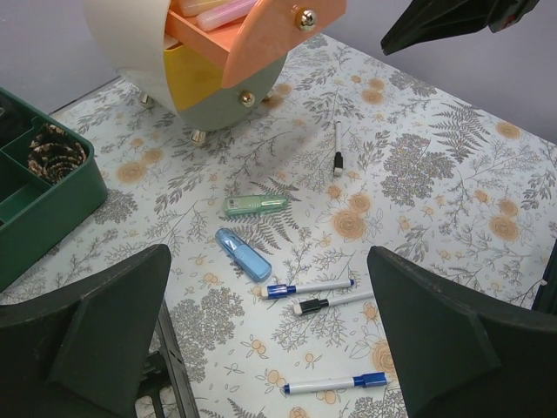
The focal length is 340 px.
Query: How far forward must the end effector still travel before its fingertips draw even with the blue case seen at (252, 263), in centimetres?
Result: 13.0 centimetres
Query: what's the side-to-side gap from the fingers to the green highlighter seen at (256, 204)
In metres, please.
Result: left 0.020 metres
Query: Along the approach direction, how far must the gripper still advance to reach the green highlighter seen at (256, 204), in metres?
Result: 0.216 metres
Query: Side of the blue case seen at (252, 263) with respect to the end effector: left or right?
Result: left
